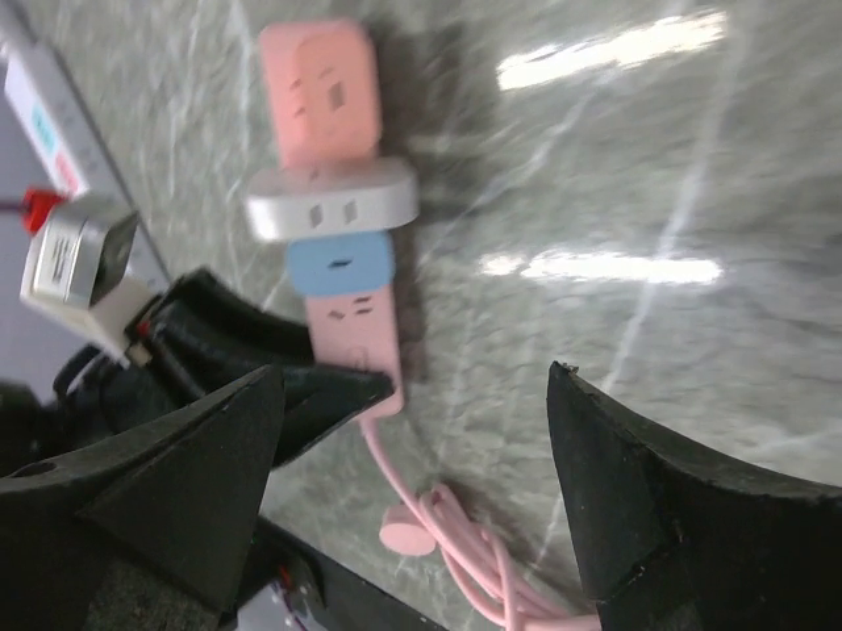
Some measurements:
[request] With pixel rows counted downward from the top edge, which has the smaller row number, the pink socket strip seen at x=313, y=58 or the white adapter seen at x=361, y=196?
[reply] the pink socket strip
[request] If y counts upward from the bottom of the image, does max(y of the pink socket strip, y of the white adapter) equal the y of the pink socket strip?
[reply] yes
